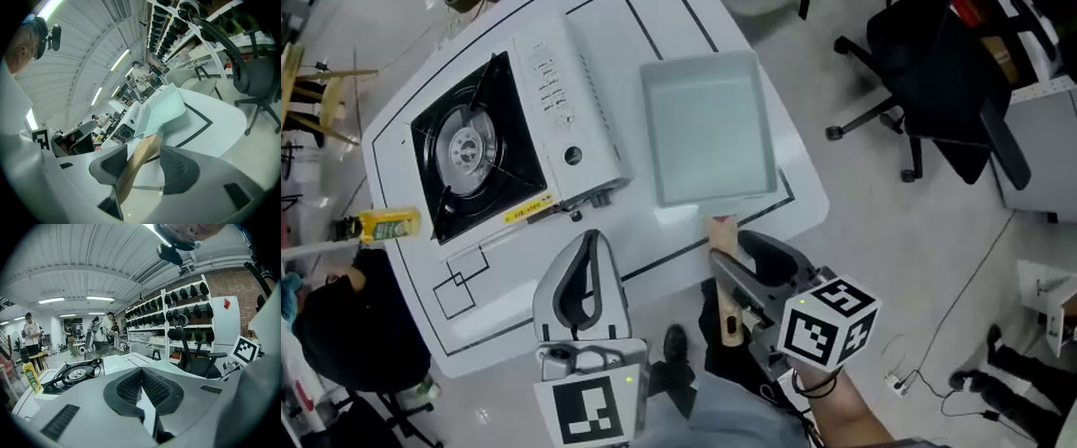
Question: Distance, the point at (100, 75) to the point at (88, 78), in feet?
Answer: 2.8 feet

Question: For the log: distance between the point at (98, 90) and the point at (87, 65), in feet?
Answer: 5.5 feet

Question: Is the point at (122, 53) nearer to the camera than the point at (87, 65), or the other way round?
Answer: the point at (87, 65)

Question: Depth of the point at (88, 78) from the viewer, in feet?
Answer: 7.4 feet

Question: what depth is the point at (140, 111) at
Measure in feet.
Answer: 1.3 feet

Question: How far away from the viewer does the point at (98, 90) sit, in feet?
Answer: 10.0 feet

